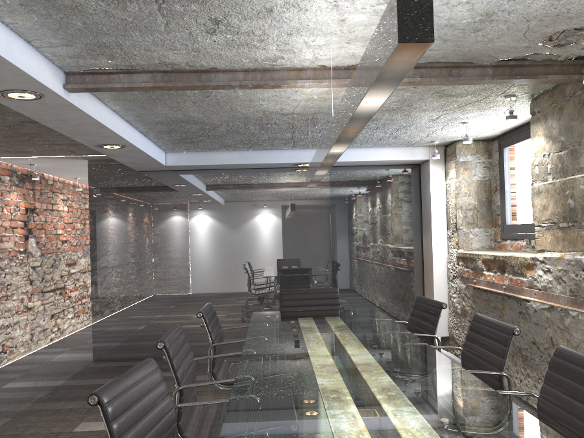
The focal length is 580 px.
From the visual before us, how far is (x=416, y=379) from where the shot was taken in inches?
83.9

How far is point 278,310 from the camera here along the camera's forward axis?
6.21 metres

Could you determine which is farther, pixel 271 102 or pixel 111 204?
pixel 111 204

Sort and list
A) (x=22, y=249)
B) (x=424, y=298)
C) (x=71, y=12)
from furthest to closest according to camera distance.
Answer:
1. (x=22, y=249)
2. (x=424, y=298)
3. (x=71, y=12)

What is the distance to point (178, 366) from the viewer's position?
2.45 m

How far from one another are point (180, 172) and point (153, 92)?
2777 millimetres

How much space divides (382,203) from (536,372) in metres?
2.73

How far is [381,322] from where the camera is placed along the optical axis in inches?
139

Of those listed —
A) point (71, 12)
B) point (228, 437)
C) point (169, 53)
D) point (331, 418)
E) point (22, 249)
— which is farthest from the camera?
point (22, 249)

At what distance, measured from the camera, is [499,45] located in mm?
2783

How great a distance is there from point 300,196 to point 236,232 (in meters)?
0.80

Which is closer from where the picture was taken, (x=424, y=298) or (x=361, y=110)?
(x=361, y=110)

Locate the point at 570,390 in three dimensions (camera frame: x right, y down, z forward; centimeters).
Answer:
(91, 56, 187)

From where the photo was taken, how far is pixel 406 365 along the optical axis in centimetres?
236

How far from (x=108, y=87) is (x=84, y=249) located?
335 cm

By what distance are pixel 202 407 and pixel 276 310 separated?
11.2 feet

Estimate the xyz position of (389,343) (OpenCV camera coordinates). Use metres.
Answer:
(0.48, 0.62, 2.85)

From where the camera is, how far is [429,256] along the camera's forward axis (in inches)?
237

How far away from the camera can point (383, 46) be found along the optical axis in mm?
1288

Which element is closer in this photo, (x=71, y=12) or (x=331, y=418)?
(x=331, y=418)

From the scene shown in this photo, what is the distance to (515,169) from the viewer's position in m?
5.14

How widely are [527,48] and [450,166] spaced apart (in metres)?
2.92

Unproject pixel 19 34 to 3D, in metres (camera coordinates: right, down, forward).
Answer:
(-1.16, -0.79, 2.48)
